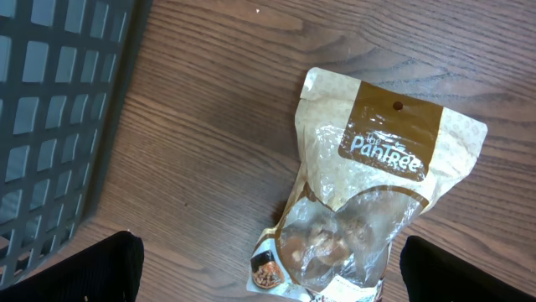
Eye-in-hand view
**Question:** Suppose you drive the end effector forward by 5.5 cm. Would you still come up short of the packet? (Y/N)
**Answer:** Y

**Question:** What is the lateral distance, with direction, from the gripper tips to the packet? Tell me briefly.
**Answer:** Around 9.5 cm right.

